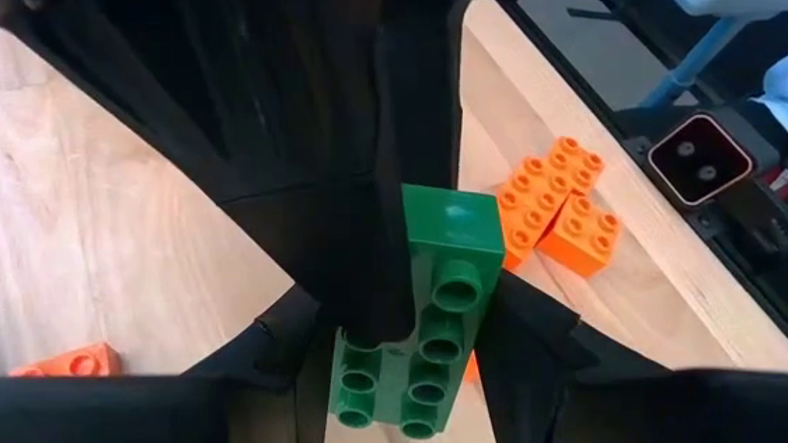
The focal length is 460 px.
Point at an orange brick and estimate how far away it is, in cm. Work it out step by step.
Pixel: (579, 239)
Edge pixels: (555, 220), (612, 254)
Size in pixels = √((612 − 555)² + (254 − 220)²) = 66 px
True size ≈ 3.2 cm
Depth = focal length × true size ÷ size in pixels = 460 × 3.2 ÷ 66 = 22.3 cm
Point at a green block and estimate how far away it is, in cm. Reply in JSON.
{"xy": [398, 377], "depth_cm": 10.5}
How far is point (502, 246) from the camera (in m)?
0.086
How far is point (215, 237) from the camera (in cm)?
21.9
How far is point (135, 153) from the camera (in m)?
0.234
